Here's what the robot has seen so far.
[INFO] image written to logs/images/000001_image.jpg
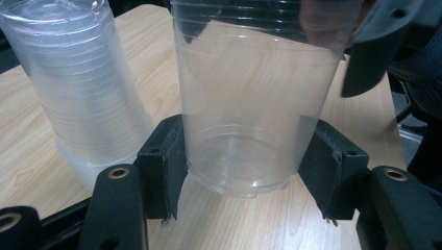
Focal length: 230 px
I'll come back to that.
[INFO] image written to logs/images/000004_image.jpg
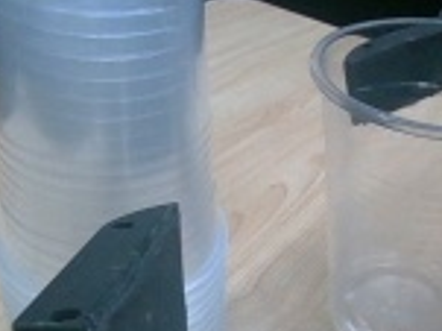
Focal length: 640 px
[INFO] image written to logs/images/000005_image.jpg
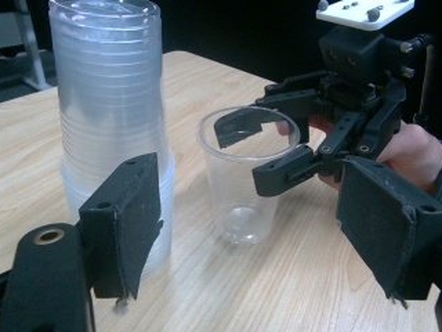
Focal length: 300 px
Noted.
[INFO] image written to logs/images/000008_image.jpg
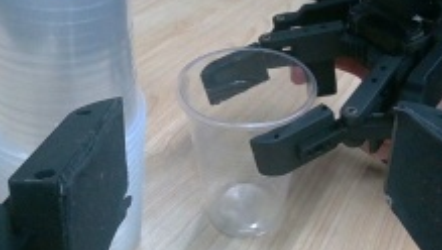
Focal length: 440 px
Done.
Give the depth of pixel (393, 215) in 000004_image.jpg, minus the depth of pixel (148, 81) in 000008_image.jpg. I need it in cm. -21.3 cm
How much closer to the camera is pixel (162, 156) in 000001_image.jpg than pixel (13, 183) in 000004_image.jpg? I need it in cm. 10.0 cm
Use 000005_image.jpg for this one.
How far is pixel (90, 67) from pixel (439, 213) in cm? 14.0 cm
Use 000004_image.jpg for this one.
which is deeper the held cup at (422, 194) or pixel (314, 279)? pixel (314, 279)
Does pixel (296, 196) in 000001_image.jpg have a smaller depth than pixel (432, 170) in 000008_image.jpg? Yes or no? no
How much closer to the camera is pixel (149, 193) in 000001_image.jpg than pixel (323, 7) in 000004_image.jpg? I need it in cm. 119.0 cm
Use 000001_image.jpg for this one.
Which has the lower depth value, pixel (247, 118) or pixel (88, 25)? pixel (247, 118)
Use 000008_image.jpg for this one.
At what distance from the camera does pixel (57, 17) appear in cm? 14.2 cm
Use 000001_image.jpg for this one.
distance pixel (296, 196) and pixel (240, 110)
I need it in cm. 21.1 cm
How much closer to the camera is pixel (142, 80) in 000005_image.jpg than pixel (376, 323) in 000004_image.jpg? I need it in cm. 4.6 cm
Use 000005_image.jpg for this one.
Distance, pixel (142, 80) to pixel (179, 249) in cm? 15.7 cm
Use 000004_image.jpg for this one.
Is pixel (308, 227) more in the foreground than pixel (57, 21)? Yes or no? no
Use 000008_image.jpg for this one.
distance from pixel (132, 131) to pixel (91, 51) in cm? 4.6 cm
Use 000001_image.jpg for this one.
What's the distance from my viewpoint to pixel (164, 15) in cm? 56.1 cm
